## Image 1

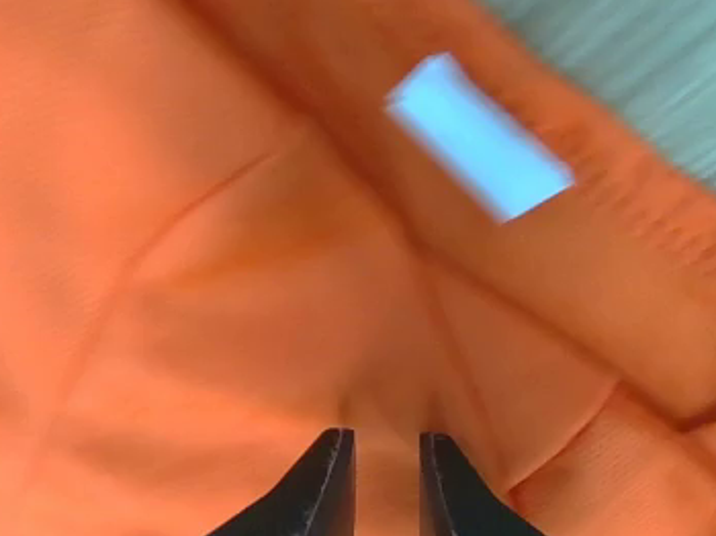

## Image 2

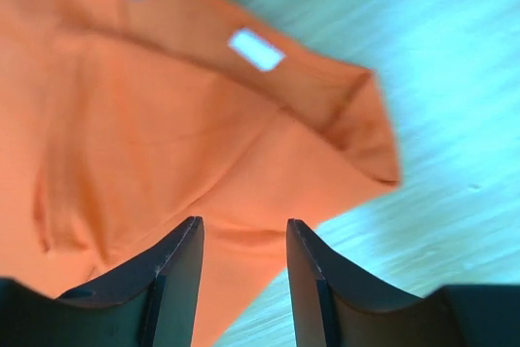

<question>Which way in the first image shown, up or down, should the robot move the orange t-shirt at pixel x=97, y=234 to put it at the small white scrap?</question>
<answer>Up</answer>
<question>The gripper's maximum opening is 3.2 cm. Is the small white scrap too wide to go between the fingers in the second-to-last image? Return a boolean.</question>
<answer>False</answer>
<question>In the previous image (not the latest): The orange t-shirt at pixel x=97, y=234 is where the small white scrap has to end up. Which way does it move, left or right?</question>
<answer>Left</answer>
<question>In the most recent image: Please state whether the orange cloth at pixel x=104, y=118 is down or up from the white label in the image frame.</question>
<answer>Down</answer>
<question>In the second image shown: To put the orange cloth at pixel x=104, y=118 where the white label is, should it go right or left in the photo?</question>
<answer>Right</answer>
